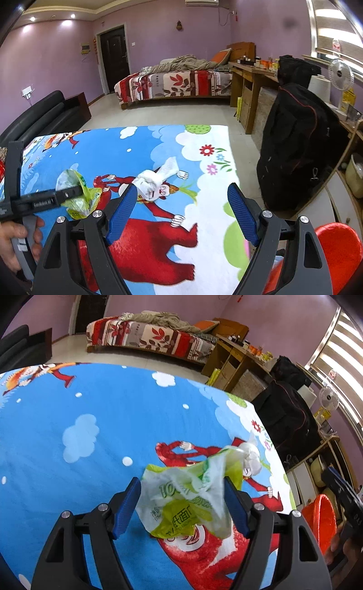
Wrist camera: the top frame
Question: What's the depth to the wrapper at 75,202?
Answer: 165 mm.

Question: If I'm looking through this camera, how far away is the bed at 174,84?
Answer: 1933 mm.

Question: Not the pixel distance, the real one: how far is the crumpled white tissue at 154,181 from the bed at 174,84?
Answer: 1991 mm.

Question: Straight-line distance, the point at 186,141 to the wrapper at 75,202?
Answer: 294 mm.

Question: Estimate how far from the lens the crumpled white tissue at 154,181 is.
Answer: 236 mm.

